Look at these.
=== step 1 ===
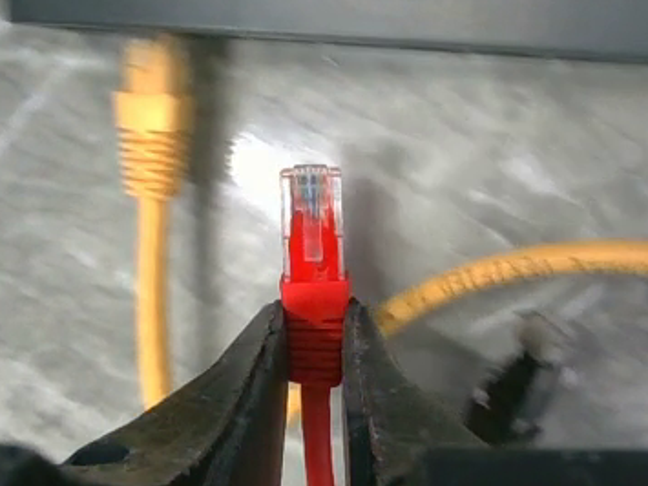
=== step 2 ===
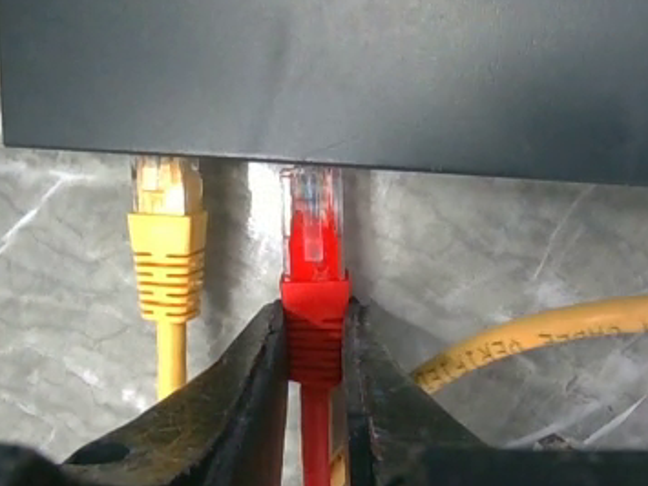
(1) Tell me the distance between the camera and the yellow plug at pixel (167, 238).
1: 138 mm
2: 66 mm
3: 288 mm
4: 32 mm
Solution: 1: 138 mm
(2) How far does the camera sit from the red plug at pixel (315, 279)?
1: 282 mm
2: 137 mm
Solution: 2: 137 mm
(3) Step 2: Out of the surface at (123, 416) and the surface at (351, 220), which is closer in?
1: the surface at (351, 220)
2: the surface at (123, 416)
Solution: 1: the surface at (351, 220)
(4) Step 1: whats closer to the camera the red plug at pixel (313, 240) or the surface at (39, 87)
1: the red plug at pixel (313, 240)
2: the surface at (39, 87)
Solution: 1: the red plug at pixel (313, 240)
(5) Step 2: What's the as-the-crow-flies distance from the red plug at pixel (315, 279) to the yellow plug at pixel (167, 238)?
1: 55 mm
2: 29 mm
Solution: 2: 29 mm
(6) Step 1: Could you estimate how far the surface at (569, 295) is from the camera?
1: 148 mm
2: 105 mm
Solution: 1: 148 mm
